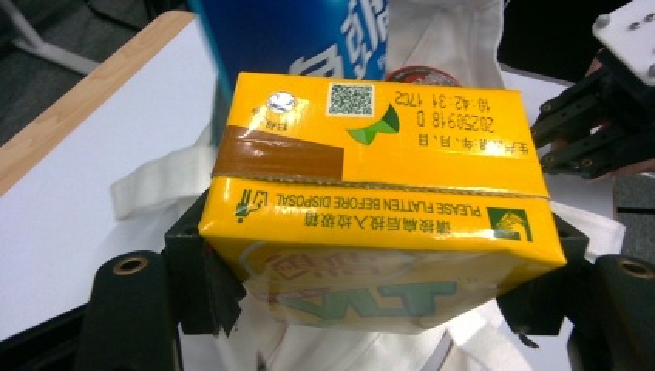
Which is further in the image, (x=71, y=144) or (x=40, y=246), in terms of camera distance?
(x=71, y=144)

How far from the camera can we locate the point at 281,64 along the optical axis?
5.24 inches

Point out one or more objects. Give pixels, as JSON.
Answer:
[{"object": "carton", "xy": [377, 209]}]

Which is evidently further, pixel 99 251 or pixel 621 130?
pixel 99 251

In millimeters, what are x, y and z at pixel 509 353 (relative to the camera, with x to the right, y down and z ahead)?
(89, 82, 163)

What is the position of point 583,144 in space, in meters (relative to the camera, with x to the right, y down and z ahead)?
(0.176, -0.029, 0.229)

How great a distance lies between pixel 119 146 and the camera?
330 mm

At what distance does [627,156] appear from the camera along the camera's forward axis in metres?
0.214

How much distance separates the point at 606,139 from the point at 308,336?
22.8 cm

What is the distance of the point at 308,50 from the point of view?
14.2 cm

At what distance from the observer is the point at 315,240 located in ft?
0.172

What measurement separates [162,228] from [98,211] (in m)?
0.064

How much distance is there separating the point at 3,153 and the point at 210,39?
1.280 feet

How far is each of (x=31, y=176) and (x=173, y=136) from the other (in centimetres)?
13.1

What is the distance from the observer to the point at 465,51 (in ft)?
0.908

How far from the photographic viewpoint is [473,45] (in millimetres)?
268

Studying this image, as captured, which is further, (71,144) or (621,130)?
(71,144)

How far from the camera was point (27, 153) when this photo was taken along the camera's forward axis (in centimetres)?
34.8
